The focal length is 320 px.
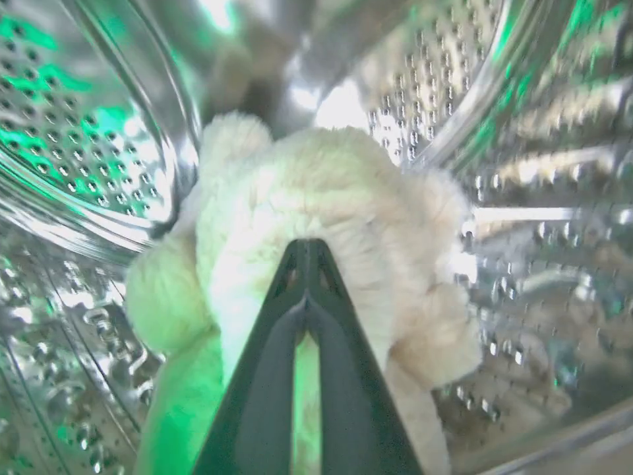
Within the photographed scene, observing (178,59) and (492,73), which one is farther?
(492,73)

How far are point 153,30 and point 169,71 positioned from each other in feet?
0.101

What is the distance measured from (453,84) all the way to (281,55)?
6.84 inches

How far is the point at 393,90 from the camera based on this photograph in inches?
12.25

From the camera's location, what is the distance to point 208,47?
254 millimetres

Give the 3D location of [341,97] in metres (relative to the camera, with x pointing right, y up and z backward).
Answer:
(0.024, 0.132, -0.304)

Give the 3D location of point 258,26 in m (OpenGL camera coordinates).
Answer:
(-0.046, 0.166, -0.249)

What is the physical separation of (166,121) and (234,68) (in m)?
0.078

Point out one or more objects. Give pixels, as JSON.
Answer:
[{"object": "plush toy", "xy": [317, 218]}, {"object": "steel drum", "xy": [59, 119]}]

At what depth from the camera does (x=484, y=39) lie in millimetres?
294

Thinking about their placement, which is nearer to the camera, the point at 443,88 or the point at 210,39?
the point at 210,39

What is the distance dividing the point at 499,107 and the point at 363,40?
0.145m

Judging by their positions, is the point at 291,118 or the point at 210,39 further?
the point at 291,118

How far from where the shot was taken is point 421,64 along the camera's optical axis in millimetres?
301

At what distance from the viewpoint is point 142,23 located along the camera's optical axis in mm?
235

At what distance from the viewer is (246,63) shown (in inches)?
10.45

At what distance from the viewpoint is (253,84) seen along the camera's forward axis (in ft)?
0.907

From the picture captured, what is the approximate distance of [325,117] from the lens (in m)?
0.311
